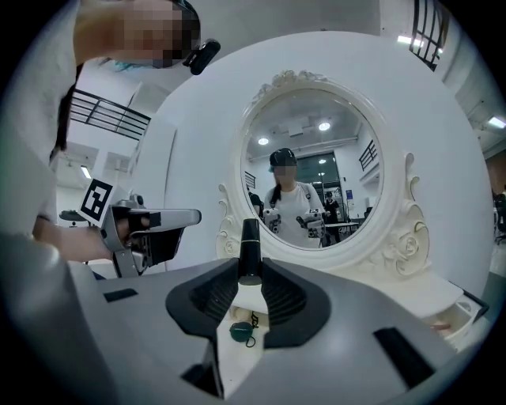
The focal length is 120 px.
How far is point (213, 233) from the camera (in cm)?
49.7
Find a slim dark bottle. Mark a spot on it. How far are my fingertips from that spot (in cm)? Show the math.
Where the fingertips would meet: at (246, 256), depth ≈ 10.7 cm
Slim dark bottle: at (250, 236), depth ≈ 12.1 cm
Forward = object depth - fingertip depth = 12.1 - 10.7 = 1.4 cm
Right of the fingertips ≈ 0.3 cm
Down from the fingertips ≈ -1.4 cm
Distance = sqrt(forward^2 + right^2 + down^2) = sqrt(1.4^2 + 0.3^2 + (-1.4)^2) = 2.0 cm
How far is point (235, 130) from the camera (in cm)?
44.7
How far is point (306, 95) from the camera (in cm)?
35.5
